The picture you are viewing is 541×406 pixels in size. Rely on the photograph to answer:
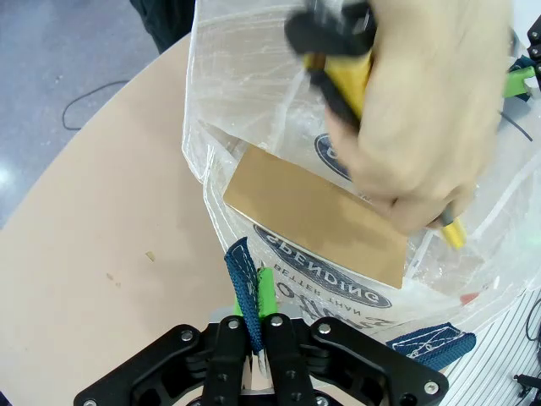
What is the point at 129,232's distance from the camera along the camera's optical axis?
1.098ft

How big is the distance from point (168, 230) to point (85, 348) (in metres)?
0.193

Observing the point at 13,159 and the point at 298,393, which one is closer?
the point at 298,393

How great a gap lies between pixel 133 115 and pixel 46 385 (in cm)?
39.3

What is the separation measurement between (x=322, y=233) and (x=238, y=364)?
0.136m

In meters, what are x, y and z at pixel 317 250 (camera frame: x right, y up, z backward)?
(0.028, -0.022, -0.209)

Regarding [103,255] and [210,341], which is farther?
[103,255]

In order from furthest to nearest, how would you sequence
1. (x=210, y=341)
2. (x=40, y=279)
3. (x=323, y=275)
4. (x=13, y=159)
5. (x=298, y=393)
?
(x=13, y=159), (x=40, y=279), (x=323, y=275), (x=210, y=341), (x=298, y=393)

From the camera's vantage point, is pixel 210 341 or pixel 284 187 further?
pixel 284 187

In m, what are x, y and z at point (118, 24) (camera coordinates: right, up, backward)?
(-0.903, 1.111, -1.335)

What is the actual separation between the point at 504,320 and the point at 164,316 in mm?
511

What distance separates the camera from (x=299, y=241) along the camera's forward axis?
20.5cm

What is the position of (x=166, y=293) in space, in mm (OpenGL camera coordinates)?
(-128, -87, -332)

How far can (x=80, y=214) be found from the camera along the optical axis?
329 mm

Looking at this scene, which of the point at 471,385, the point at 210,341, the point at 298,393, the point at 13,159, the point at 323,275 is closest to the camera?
the point at 298,393

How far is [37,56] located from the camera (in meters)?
1.268

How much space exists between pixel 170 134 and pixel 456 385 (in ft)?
1.789

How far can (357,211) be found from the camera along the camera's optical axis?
223 mm

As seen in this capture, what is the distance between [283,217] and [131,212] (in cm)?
22.3

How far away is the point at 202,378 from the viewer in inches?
4.07

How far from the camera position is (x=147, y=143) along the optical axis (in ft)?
1.140

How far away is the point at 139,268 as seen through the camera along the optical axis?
0.332 metres

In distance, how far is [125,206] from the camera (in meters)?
0.337
